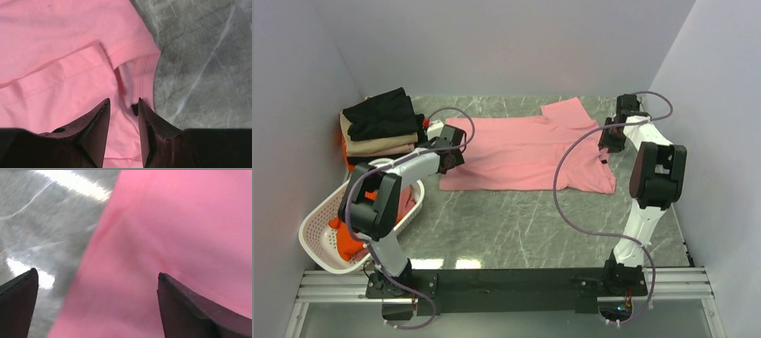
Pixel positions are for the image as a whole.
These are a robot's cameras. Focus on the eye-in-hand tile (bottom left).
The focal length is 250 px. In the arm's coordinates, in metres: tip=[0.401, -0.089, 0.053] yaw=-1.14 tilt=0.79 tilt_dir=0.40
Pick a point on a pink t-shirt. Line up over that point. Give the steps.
Pink t-shirt: at (211, 207)
Going straight down, the gripper lands at: (98, 266)
Error right in the image: about 0.083 m
Error up in the image: about 0.043 m
Image right, in the arm's axes = (cos(yaw), sin(yaw)) = (cos(-1.14), sin(-1.14)) = (0.418, -0.909)
Image up, in the arm's axes = (-sin(yaw), cos(yaw)) = (0.909, 0.418)
Move = error right * image right + error up * image up = 0.083 * (0.418, -0.909) + 0.043 * (0.909, 0.418) = (0.074, -0.057) m
Target = tip + move = (0.401, -0.089) + (0.074, -0.057) = (0.475, -0.146) m
Length of the move = sqrt(0.074^2 + (-0.057)^2) = 0.093 m
Lined up to begin with (within 0.02 m)? 0.093 >= 0.02, so no
